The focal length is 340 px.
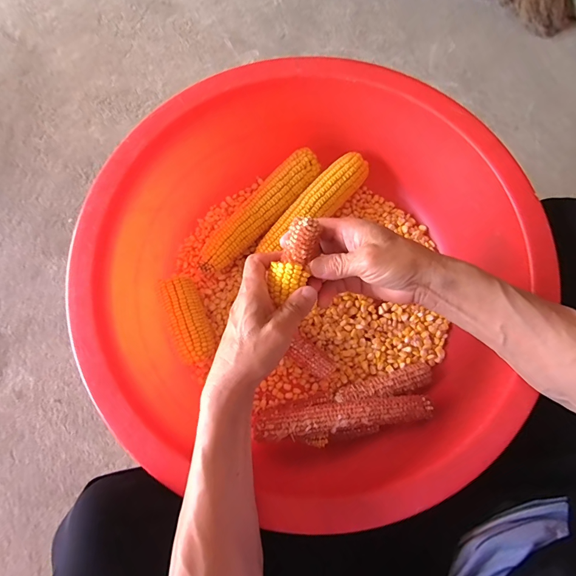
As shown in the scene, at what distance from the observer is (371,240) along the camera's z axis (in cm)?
31.8

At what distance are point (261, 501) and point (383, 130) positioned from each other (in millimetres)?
474

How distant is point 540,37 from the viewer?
1020 mm

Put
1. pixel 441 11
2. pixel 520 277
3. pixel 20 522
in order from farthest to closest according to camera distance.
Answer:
1. pixel 441 11
2. pixel 20 522
3. pixel 520 277

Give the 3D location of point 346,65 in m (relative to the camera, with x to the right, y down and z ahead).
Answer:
(0.071, -0.271, 0.423)

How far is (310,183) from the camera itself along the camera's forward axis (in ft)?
1.631

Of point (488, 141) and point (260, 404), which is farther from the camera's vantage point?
point (260, 404)

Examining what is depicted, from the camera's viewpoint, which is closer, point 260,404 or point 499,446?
point 499,446

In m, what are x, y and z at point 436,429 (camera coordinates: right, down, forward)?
(0.164, 0.156, 0.375)

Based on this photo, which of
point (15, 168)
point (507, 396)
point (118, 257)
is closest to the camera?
point (507, 396)

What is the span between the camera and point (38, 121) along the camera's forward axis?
3.072 feet

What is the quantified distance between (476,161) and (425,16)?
3.027 ft

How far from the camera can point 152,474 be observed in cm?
33.0

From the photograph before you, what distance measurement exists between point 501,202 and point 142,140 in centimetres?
43.0

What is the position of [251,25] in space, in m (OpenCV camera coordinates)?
(-0.105, -0.759, 1.008)

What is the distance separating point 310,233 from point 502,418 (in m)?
0.263

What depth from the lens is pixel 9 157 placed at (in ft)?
2.993

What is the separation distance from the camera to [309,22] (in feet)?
3.340

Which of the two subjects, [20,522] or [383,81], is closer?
[383,81]

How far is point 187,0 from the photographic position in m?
1.025

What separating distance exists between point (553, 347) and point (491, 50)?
3.551 feet

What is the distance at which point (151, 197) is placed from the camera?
1.510 ft

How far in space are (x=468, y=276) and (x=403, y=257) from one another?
0.060 metres
